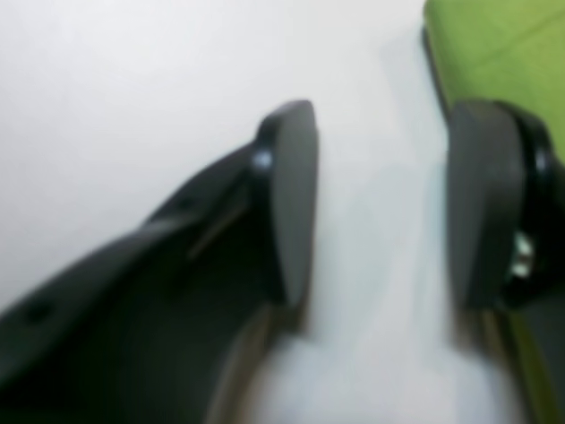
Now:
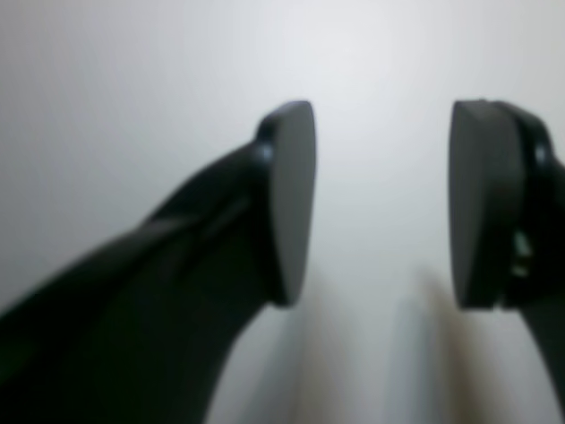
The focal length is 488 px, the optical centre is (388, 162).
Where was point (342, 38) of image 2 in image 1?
out of view
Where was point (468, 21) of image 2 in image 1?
out of view
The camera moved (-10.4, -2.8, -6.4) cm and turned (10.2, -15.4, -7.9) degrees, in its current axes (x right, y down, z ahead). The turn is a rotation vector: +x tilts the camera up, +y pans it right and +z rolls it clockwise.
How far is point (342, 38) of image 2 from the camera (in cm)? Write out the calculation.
In image 1: out of view, so can't triangulate
Depth by eye ~ 19.7 cm
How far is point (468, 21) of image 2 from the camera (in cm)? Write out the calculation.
In image 1: out of view, so can't triangulate
Depth by eye ~ 20.1 cm
